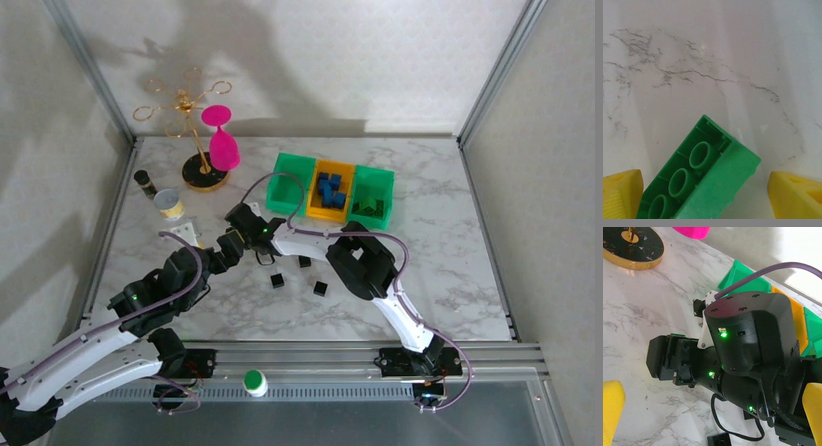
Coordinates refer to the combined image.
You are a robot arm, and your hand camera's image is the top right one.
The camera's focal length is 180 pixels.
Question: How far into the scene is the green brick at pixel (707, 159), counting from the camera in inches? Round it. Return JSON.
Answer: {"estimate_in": 3}

